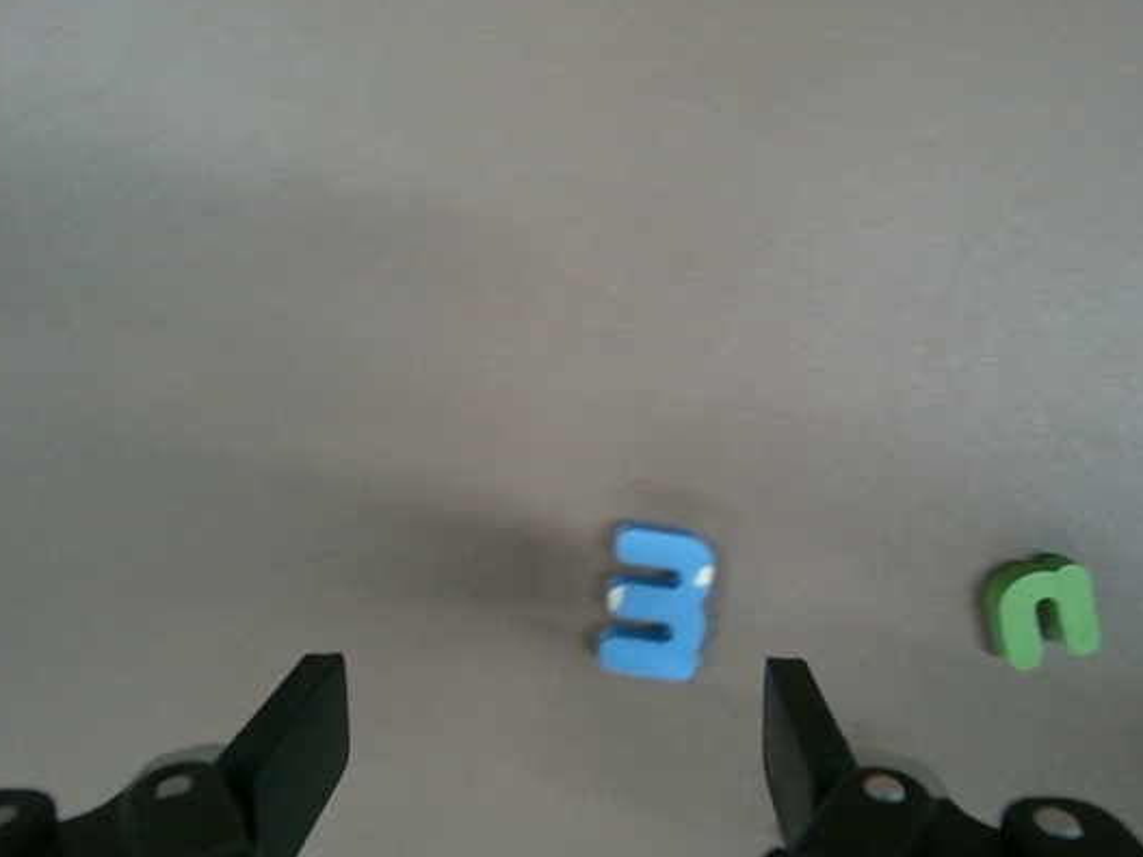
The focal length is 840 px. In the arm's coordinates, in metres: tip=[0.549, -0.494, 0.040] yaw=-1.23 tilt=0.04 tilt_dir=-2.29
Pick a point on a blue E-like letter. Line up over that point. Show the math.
Blue E-like letter: pixel (659, 604)
Going straight down, the gripper lands at: (562, 627)
Offset right in the image ≈ 0.023 m
Offset up in the image ≈ 0.008 m
Image right, in the arm's axes = (cos(yaw), sin(yaw)) = (cos(-1.23), sin(-1.23)) = (0.334, -0.942)
Image up, in the arm's axes = (-sin(yaw), cos(yaw)) = (0.942, 0.334)
Move = offset right × image right + offset up × image up = 0.023 × (0.334, -0.942) + 0.008 × (0.942, 0.334) = (0.015, -0.019) m
Goal = tip + move = (0.549, -0.494) + (0.015, -0.019) = (0.564, -0.513) m
Length of the move = √(0.015² + (-0.019)²) = 0.024 m
Lined up already (within 0.02 m)? 0.024 ≥ 0.02, so no
